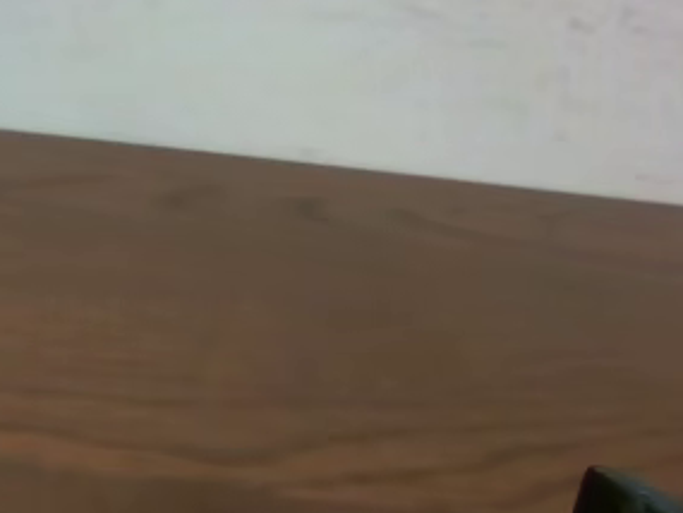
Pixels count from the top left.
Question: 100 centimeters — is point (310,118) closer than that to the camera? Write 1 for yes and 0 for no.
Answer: 1

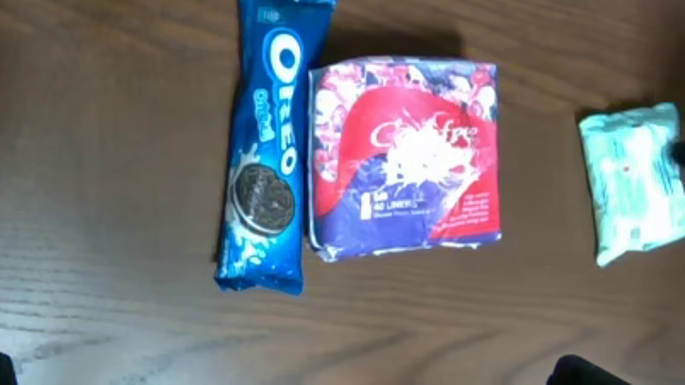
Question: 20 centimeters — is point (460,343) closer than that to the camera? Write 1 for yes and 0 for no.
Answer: 0

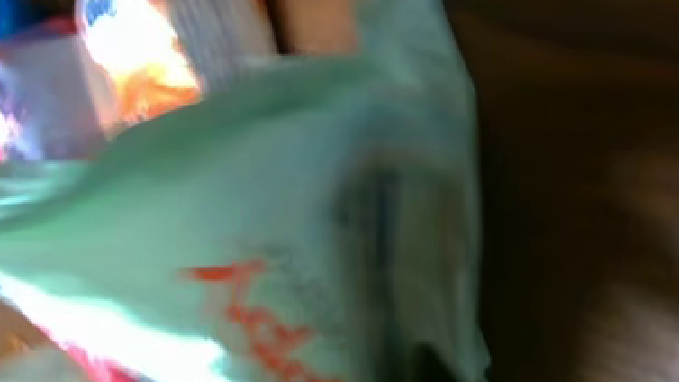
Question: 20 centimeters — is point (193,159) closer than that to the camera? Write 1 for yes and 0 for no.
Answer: 1

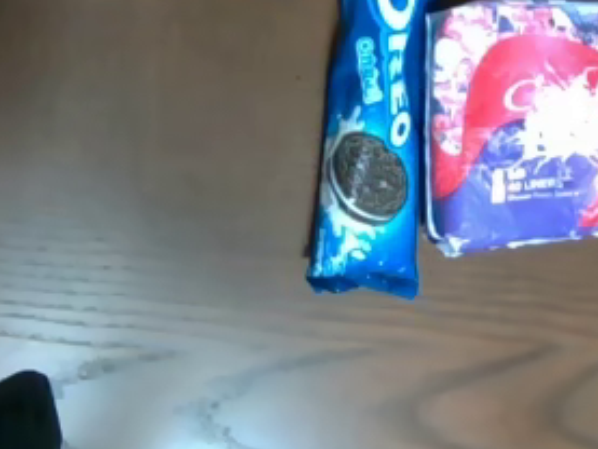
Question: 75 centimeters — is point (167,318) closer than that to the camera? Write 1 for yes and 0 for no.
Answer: 1

